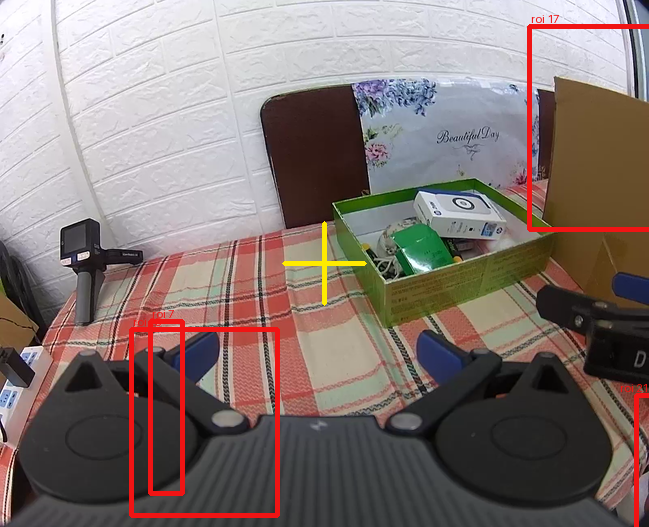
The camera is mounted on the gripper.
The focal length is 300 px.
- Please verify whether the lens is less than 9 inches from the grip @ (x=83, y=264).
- No.
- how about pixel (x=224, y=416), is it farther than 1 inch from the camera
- Yes.
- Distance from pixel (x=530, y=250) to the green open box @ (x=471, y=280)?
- The distance is about 4.1 inches.
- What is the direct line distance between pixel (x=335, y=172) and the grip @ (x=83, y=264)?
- About 19.1 inches, straight-line.
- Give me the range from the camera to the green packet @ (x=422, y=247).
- Estimated at 13.3 inches.
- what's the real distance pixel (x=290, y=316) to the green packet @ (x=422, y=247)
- Around 7.1 inches.
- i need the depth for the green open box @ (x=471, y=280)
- The camera is 12.6 inches from the green open box @ (x=471, y=280).
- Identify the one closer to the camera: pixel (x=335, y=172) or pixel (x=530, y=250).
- Looks like pixel (x=530, y=250).
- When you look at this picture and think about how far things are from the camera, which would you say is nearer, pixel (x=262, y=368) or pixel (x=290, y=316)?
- Pixel (x=262, y=368) is nearer the lens.
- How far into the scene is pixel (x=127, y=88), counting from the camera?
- Estimated at 15.7 inches.
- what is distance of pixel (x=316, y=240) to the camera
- About 20.5 inches.
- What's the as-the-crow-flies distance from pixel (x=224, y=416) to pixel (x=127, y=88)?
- 22.8 inches
